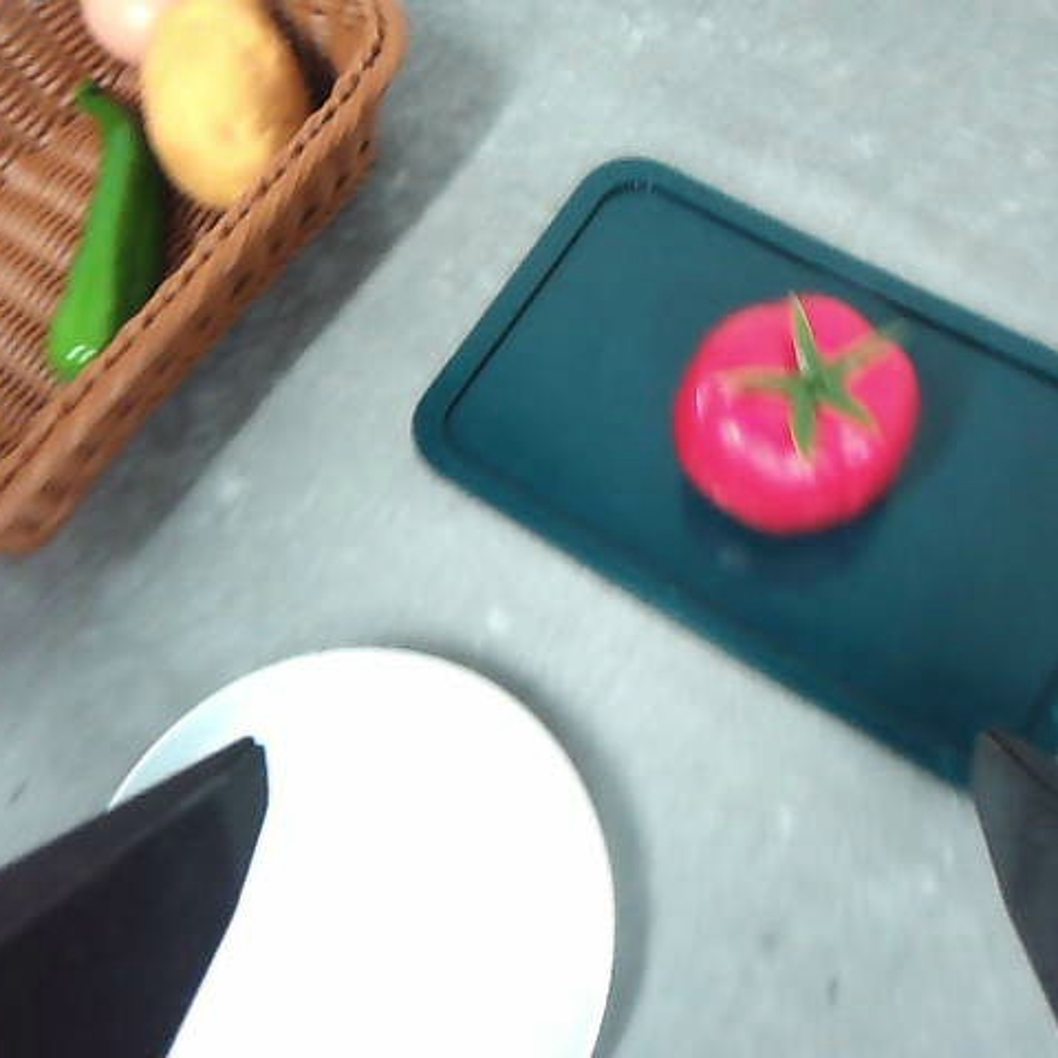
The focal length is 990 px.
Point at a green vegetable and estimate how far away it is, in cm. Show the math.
Pixel: (109, 245)
Opposite edges: (82, 232), (167, 242)
Apparent size = sqrt((167 - 82)^2 + (242 - 232)^2) = 86 px
True size: about 3.3 cm
Depth = focal length * true size / apparent size = 990 * 3.3 / 86 = 38.0 cm
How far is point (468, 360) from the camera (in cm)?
39.6
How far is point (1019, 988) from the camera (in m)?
0.32
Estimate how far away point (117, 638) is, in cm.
38.4
